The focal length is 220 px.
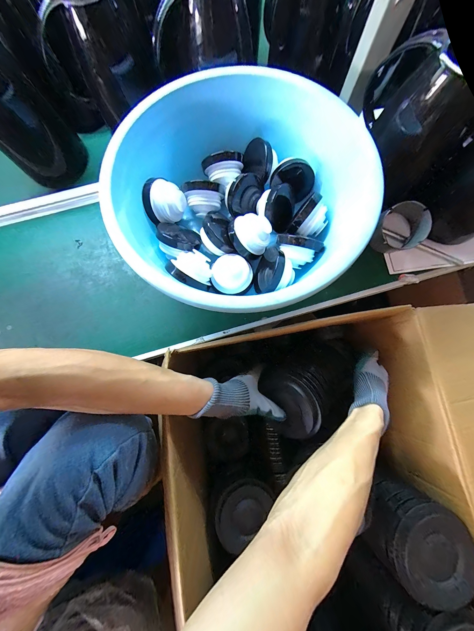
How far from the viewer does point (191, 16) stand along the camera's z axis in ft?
1.03

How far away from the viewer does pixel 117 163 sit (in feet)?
1.01

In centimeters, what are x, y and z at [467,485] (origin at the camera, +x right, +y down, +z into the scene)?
(34.5, 25.5, 33.1)

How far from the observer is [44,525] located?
0.754ft

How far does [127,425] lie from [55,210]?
445mm

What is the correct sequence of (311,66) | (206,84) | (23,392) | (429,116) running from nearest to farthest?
(23,392) < (429,116) < (206,84) < (311,66)

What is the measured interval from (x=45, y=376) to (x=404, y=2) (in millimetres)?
602

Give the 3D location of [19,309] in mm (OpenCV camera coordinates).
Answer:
(-408, -12, 414)

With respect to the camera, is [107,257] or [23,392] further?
[107,257]

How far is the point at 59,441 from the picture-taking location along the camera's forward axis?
0.796 ft

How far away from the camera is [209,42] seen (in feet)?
1.12

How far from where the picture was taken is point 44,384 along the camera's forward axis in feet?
0.67

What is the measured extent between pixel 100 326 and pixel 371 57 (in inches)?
23.73

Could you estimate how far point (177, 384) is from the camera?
0.29 m

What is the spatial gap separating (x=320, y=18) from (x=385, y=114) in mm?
260

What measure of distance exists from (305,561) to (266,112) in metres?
0.59

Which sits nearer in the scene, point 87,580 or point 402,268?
point 402,268

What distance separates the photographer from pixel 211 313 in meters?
0.39

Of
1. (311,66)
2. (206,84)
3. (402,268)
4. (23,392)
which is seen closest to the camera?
(23,392)

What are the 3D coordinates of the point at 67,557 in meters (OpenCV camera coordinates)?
(-0.195, 0.279, 0.255)

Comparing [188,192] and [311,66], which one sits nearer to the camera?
[188,192]

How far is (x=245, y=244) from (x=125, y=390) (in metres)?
0.27

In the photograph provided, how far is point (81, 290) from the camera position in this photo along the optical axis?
40.9cm
